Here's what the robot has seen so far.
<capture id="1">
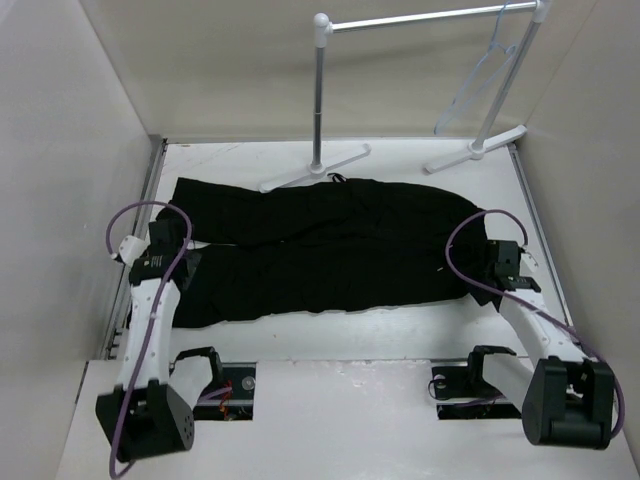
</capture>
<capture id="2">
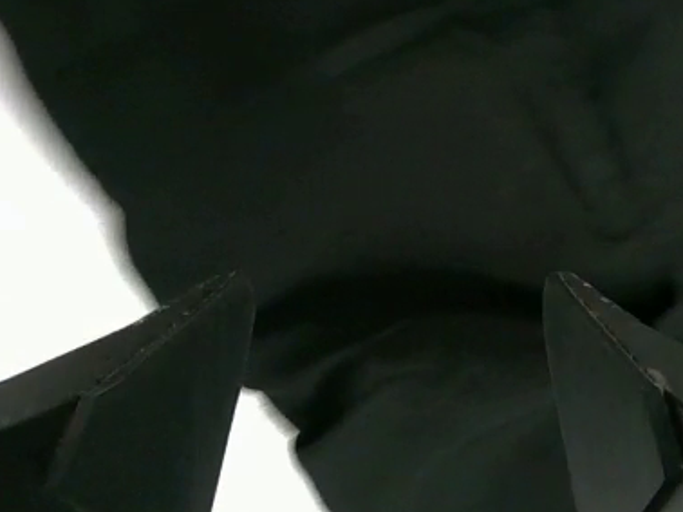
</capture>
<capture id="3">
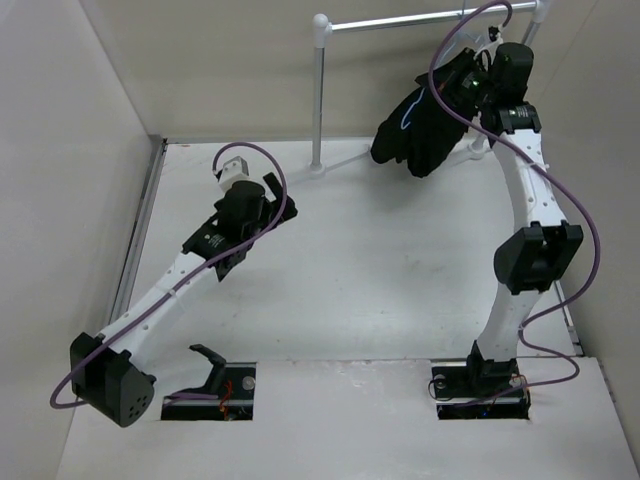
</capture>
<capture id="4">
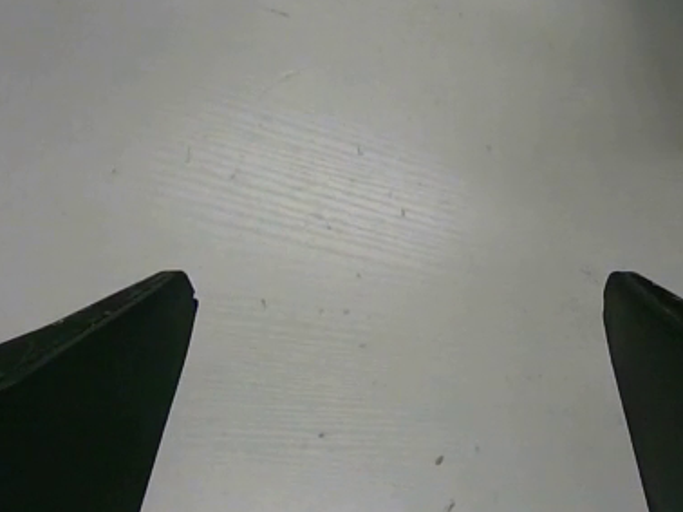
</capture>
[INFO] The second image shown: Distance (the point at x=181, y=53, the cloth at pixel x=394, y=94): 2.6 inches
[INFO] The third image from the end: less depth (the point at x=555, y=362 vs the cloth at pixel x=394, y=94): The point at x=555, y=362
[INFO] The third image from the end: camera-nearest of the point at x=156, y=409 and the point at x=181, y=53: The point at x=156, y=409
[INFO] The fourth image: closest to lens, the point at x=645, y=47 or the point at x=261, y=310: The point at x=261, y=310
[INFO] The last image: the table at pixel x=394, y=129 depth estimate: 15.0 inches
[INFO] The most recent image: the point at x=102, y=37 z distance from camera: 13.0 inches
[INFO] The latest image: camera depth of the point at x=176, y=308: 5.7 inches
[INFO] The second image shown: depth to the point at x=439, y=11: 8.7 inches
